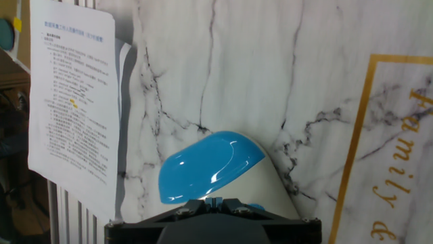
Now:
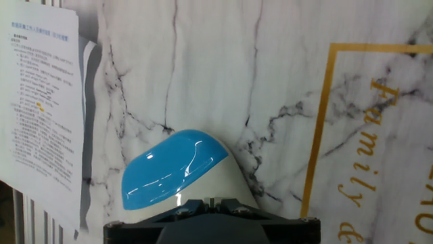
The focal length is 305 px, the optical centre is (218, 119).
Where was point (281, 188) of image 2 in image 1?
[316, 188]
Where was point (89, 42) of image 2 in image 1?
[125, 44]
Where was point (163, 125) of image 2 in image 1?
[198, 125]
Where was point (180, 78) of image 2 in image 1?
[217, 81]
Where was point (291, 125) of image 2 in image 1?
[328, 130]
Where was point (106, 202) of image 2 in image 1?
[140, 195]
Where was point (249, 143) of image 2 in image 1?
[285, 145]
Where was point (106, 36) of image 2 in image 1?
[142, 39]
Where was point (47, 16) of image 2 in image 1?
[80, 17]
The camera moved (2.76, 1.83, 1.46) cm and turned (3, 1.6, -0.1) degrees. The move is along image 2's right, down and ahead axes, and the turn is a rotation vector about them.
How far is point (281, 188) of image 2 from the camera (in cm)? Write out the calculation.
Same point in image 1: (316, 188)
Lens distortion: small
With the camera's turn undone = (316, 188) rotated by (-3, -1.6, 0.1) degrees = (308, 204)
Disparity in x = 308 − 281 = 27 px
Pixels from centre = 308 − 218 = 90 px
Depth = (focal length × move right − pixels from centre × move ahead) ÷ disparity = (305 × 2.76 − 90 × 1.46) ÷ 27 = (841.8 − 131.4) ÷ 27 = 710.4 ÷ 27 = 26.3 cm
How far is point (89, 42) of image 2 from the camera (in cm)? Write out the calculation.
Same point in image 1: (125, 44)
Lens distortion: small
With the camera's turn undone = (125, 44) rotated by (-3, -1.6, 0.1) degrees = (117, 60)
Disparity in x = 117 − 89 = 28 px
Pixels from centre = 117 − 218 = -101 px
Depth = (focal length × move right − pixels from centre × move ahead) ÷ disparity = (305 × 2.76 − (-101) × 1.46) ÷ 28 = (841.8 − (-147.46)) ÷ 28 = 989.26 ÷ 28 = 35.3 cm
